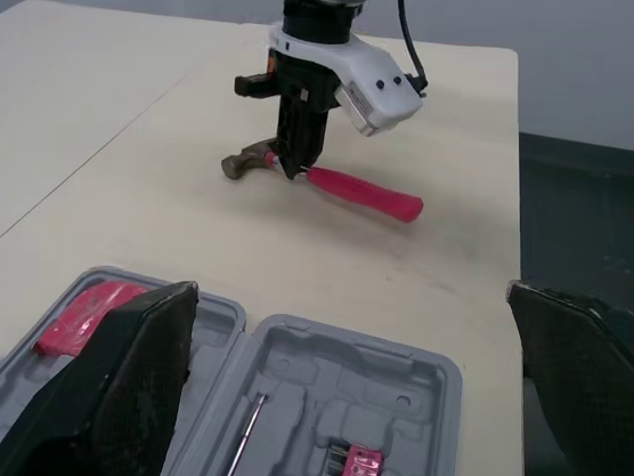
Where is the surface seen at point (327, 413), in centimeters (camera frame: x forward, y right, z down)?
(22.8, 0.6, 9.1)

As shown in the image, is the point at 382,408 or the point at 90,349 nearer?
the point at 90,349

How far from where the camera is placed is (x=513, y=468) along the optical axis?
226 millimetres

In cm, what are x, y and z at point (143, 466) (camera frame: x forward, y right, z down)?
(6.8, -2.7, 3.5)

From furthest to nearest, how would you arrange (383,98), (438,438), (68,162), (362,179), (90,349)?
(68,162) > (362,179) > (383,98) > (438,438) > (90,349)

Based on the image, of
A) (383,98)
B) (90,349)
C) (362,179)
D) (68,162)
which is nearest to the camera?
(90,349)

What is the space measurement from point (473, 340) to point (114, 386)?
0.26m

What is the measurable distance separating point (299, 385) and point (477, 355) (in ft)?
0.37

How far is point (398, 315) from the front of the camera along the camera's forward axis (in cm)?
29.5

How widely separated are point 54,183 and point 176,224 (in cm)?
13.5

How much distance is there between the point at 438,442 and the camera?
0.22 meters

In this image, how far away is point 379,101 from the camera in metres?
0.28

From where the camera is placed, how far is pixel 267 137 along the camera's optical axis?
0.44 m

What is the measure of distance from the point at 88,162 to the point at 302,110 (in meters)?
0.23

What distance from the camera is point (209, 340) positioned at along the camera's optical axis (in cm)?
26.8

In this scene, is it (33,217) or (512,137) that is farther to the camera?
(512,137)

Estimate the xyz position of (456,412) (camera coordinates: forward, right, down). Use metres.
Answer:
(0.229, 0.072, 0.090)

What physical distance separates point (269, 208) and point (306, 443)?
0.20 m

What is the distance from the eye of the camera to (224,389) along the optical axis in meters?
0.24

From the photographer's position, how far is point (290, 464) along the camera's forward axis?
216 millimetres

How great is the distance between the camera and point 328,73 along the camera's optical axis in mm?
296

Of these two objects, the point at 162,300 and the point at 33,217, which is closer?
the point at 162,300

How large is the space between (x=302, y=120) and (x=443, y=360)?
19.4cm
